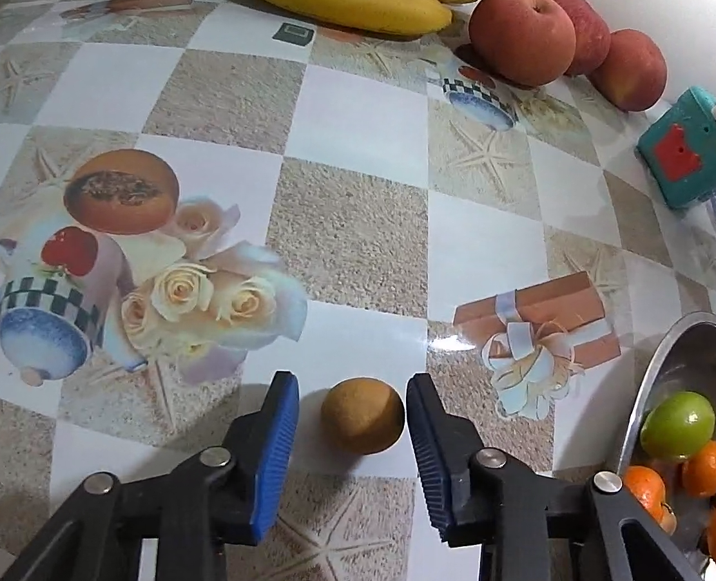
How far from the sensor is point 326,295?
0.148 m

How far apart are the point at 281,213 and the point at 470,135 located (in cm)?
11.4

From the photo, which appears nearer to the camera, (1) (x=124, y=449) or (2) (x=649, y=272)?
(1) (x=124, y=449)

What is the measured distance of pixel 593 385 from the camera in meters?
0.170

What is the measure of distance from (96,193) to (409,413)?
0.147m

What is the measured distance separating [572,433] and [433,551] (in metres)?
0.084

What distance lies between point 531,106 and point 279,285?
20.7 cm

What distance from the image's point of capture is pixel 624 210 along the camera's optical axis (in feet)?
0.726

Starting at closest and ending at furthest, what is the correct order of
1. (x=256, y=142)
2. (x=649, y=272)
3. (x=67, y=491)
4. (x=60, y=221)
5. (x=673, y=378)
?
1. (x=67, y=491)
2. (x=60, y=221)
3. (x=256, y=142)
4. (x=673, y=378)
5. (x=649, y=272)

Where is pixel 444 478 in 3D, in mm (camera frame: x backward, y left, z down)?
(-76, -18, 40)

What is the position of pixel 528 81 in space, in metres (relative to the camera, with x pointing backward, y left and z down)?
(-0.223, -0.116, -0.140)

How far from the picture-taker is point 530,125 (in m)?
0.218

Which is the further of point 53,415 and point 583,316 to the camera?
point 583,316

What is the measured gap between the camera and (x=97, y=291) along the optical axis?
0.124 metres

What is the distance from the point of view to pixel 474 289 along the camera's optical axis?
6.57 inches

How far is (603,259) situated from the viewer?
197mm

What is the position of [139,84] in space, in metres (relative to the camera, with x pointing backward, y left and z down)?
(-0.155, 0.108, -0.102)

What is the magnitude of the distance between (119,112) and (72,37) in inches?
3.51

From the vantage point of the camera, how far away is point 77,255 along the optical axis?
12.6cm

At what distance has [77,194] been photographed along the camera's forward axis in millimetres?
132

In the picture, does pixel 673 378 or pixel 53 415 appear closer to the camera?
pixel 53 415

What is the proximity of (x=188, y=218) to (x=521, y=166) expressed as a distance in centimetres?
17.4

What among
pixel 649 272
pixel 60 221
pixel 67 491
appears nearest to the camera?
pixel 67 491
